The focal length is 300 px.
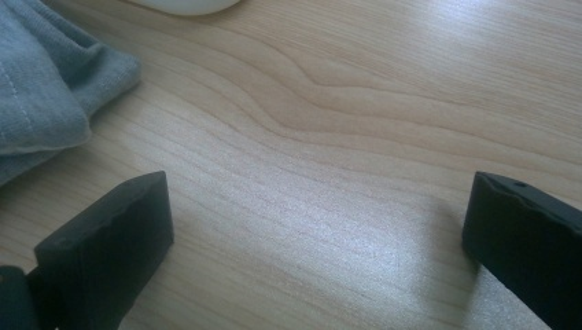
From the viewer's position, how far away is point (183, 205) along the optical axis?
102mm

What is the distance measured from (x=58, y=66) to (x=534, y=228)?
14.8 cm

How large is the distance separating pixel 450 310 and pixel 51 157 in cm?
14.5

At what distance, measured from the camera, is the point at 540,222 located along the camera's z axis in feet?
0.204

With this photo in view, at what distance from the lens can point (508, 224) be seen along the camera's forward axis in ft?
0.228

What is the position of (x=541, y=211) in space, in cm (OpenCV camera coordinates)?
(5.3, 1.0, 6.2)

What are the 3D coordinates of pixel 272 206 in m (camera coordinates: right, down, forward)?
(-0.006, 0.014, 0.102)

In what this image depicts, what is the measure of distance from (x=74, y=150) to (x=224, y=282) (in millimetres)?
76

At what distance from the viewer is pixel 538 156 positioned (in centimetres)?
11.0

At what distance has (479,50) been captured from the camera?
13.3 centimetres

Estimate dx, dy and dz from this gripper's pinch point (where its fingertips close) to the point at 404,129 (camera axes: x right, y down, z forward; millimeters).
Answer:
(35, -20, 3)

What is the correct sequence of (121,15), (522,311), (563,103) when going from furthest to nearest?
(121,15) → (563,103) → (522,311)

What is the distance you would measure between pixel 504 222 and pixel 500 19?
0.395 feet

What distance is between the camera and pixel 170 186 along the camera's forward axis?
10.5 cm

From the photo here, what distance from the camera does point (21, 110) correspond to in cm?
8.4

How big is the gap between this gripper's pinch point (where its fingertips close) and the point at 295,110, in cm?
3.0

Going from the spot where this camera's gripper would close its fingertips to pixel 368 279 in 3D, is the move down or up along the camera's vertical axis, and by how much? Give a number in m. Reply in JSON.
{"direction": "down", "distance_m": 0.029}

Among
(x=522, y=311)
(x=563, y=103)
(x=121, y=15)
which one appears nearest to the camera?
(x=522, y=311)

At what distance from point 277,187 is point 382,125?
1.87 inches

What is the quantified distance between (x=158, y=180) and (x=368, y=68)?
0.097 m

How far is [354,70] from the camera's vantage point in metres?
0.128

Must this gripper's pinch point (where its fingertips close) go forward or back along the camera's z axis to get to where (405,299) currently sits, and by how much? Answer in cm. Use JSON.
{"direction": "back", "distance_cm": 2.4}

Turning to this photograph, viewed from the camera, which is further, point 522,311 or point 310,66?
point 310,66

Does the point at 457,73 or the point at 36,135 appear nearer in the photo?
the point at 36,135

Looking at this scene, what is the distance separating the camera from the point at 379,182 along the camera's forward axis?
0.105 meters

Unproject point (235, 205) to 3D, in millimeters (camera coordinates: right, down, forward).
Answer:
(-19, 14, 102)

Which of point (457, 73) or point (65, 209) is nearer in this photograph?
point (65, 209)
